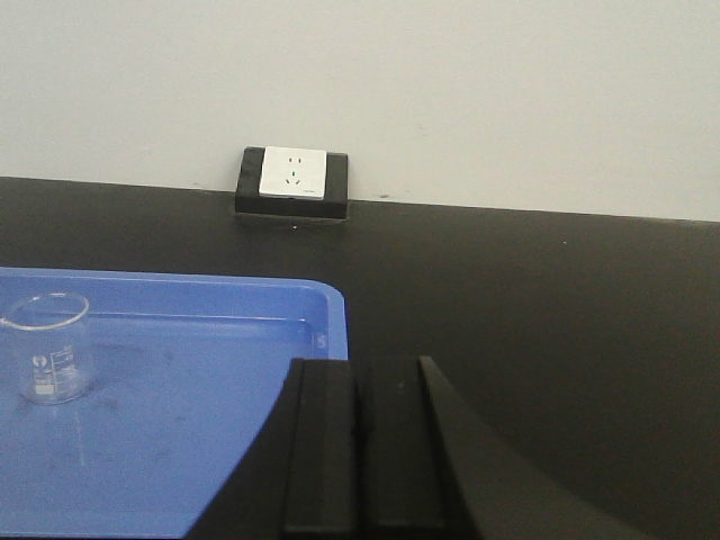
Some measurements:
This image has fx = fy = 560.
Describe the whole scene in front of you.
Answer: A blue tray holding a clear glass beaker sits on the left of a black tabletop. A white power socket in a black housing stands at the back of the table, against a pale wall. The dark gripper reaches in from the bottom of the view.
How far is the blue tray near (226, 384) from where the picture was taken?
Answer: Approximately 407 millimeters.
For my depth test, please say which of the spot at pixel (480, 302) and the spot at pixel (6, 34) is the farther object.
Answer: The spot at pixel (6, 34).
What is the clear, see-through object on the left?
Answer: A glass beaker.
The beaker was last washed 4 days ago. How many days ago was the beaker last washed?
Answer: The beaker was last washed 4 days ago.
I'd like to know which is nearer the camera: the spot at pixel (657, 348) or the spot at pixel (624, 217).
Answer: The spot at pixel (657, 348).
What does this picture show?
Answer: It shows a dark gripper over a black table with a glass beaker in a blue tray and a power socket near a pale wall.
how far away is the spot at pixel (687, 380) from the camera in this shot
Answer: Approximately 450 millimeters.
